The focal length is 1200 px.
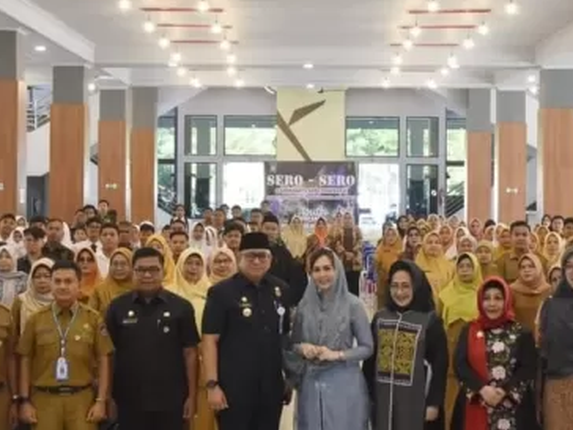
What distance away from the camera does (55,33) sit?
1954 centimetres

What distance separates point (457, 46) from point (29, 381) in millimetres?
17636

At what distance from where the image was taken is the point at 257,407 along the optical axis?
617 centimetres

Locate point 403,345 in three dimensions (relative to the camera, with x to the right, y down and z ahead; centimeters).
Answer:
(60, 67, 613)

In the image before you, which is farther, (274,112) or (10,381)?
(274,112)

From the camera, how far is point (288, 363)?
243 inches

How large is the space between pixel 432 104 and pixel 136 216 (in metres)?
12.1

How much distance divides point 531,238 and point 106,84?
1868cm

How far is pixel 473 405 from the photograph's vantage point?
6.09 meters

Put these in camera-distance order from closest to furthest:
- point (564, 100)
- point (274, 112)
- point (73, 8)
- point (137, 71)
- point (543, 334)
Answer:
point (543, 334), point (73, 8), point (564, 100), point (137, 71), point (274, 112)

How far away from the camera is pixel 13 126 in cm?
1762

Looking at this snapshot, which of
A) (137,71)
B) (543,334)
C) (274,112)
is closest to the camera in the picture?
(543,334)

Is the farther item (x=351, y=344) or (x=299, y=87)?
(x=299, y=87)

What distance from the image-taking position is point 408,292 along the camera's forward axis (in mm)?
6151

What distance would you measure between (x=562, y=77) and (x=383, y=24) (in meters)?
5.33

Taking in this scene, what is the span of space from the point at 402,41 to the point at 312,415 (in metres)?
16.5

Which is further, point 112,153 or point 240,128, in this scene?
point 240,128

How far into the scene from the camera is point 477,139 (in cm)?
3047

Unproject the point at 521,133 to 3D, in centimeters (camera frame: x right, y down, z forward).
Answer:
(538, -187, 2729)

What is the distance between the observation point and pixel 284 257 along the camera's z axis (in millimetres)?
10375

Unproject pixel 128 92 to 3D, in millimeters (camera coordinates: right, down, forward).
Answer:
(-3886, -3017, 29517)

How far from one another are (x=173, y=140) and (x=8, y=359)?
33.5m

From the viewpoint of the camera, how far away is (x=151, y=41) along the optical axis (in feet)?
73.6
